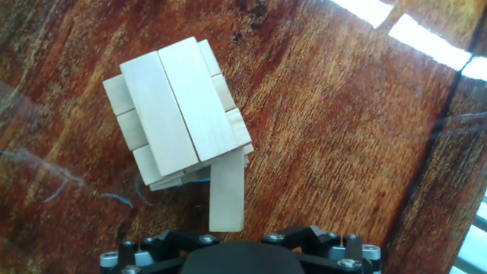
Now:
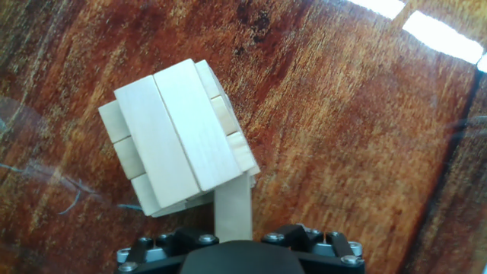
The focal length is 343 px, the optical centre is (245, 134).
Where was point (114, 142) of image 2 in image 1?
[117, 115]
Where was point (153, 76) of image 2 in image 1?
[157, 52]
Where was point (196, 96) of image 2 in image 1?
[198, 72]
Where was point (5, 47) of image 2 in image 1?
[7, 25]
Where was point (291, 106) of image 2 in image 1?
[285, 92]
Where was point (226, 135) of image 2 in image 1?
[225, 111]
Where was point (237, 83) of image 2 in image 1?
[233, 68]
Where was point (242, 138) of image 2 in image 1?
[239, 114]
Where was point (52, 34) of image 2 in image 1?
[54, 14]
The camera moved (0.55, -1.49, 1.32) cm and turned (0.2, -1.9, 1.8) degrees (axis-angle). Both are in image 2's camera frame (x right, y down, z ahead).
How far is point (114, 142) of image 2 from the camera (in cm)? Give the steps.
Match in image 1: (117, 115)
Lens distortion: small
With the camera's turn undone = (117, 115) rotated by (-0.2, 1.9, -1.8) degrees = (129, 120)
Disparity in y = 120 - 142 = -22 px
Pixels from centre = 120 - 134 = -14 px
Depth = (focal length * move down - pixels from centre * move ahead) / disparity = (343 * (-1.49) - (-14) * 1.32) / (-22) = (-511.07 - (-18.48)) / (-22) = -492.59 / (-22) = 22.4 cm
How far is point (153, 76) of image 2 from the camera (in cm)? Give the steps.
Match in image 1: (157, 52)
Lens distortion: small
With the camera's turn undone = (157, 52) rotated by (-0.2, 1.9, -1.8) degrees = (167, 57)
Disparity in y = 57 - 76 = -19 px
Pixels from centre = 57 - 134 = -77 px
Depth = (focal length * move down - pixels from centre * move ahead) / disparity = (343 * (-1.49) - (-77) * 1.32) / (-19) = (-511.07 - (-101.64)) / (-19) = -409.43 / (-19) = 21.5 cm
